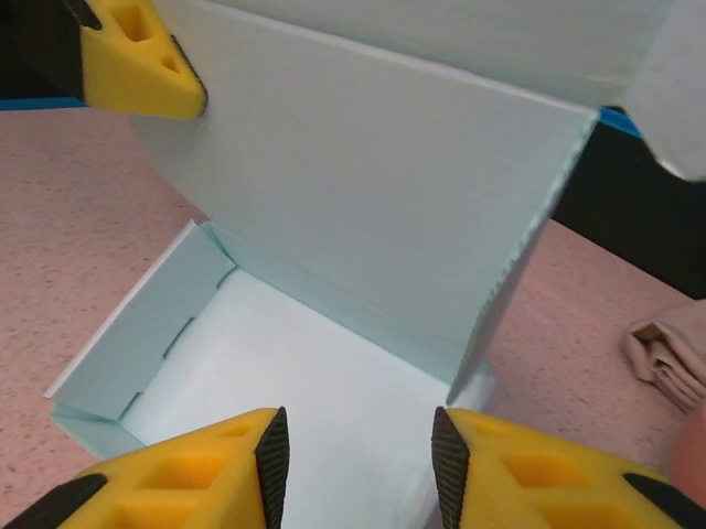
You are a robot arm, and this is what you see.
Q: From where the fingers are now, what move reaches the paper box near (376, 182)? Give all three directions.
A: Right by 0.2 inches / up by 1.5 inches / forward by 2.3 inches.
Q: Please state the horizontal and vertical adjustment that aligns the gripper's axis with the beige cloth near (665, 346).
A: Right by 10.3 inches / down by 5.8 inches.
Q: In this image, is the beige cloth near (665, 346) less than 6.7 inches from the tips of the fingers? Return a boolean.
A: False
